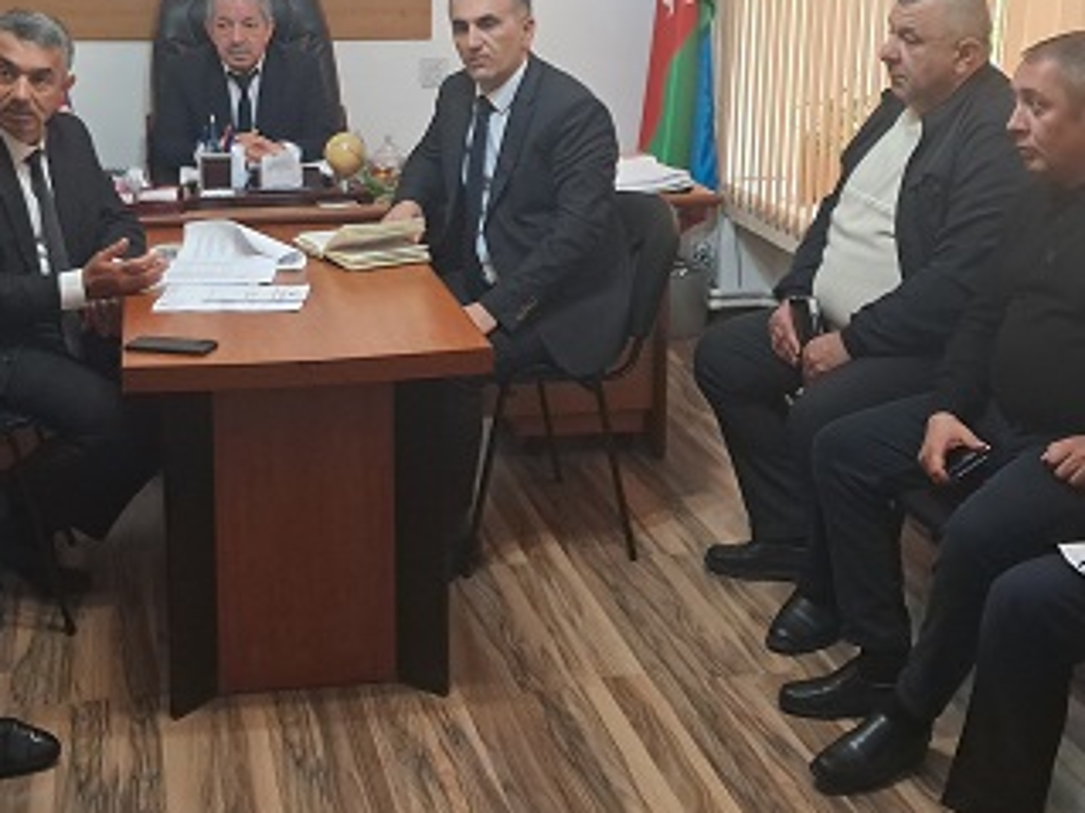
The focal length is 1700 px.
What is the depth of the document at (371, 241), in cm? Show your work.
Edge pixels: (295, 244), (423, 235)
Physical span ≈ 27.8 cm
Span in the image = √((423 - 295)² + (244 - 235)²) = 128 px
Depth = focal length × physical span / span in the image = 1700 × 27.8 / 128 = 369.2 cm
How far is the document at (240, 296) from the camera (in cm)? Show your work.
Edge pixels: (155, 297), (308, 297)
Physical span ≈ 30.8 cm
Span in the image = 308 - 155 = 153 px
Depth = focal length × physical span / span in the image = 1700 × 30.8 / 153 = 342.2 cm
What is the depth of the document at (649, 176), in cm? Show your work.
Edge pixels: (614, 178), (694, 180)
Physical span ≈ 20.7 cm
Span in the image = √((694 - 614)² + (180 - 178)²) = 80 px
Depth = focal length × physical span / span in the image = 1700 × 20.7 / 80 = 439.9 cm
